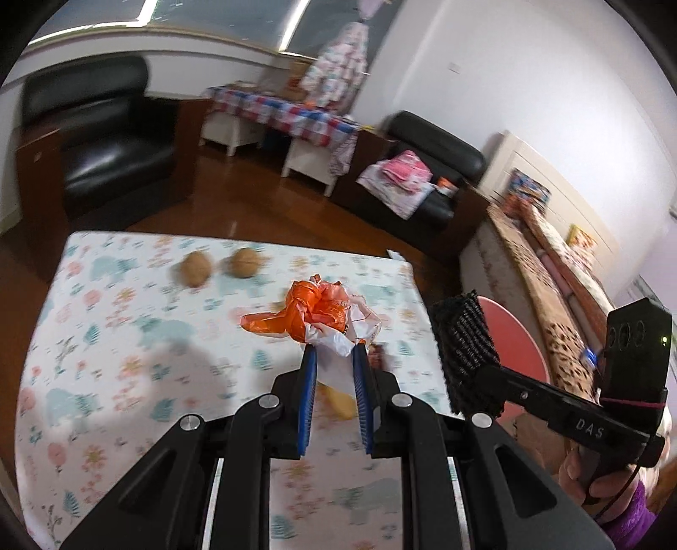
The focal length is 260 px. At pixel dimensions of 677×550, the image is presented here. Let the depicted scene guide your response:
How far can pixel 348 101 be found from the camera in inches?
67.60

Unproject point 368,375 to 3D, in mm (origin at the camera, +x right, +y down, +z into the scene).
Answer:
(12, 33, 93)

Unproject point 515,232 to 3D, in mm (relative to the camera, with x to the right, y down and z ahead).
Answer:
(1025, -309, 1213)

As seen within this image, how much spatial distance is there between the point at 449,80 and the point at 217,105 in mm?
1848

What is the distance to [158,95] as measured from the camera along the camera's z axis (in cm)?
76.3

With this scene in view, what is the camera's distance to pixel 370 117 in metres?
1.802

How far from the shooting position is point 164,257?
262mm

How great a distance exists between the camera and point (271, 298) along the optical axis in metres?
0.291

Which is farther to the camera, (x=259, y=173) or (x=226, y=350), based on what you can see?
(x=259, y=173)

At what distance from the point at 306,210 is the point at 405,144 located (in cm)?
95.4

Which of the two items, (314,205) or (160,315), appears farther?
(314,205)

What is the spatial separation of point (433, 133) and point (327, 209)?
1.057m

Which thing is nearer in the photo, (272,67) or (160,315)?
(160,315)

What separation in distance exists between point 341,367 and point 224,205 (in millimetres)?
1386

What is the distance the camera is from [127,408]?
14.5 cm

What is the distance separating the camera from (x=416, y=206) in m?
1.451

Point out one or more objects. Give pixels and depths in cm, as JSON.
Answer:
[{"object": "table", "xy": [127, 339], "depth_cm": 18.4}, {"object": "orange-and-white plastic bag", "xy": [315, 315], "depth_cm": 12.3}]

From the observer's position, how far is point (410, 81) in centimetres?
158.4
